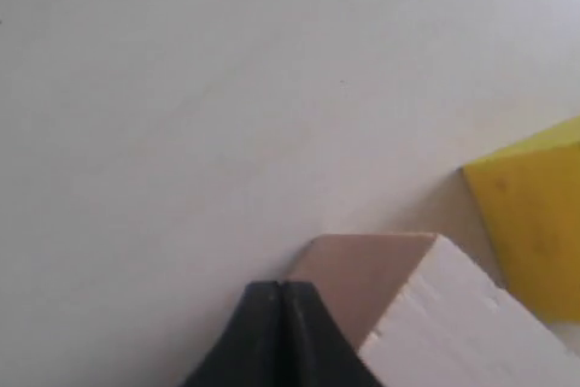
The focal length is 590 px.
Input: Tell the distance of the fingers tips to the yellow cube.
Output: about 4.3 inches
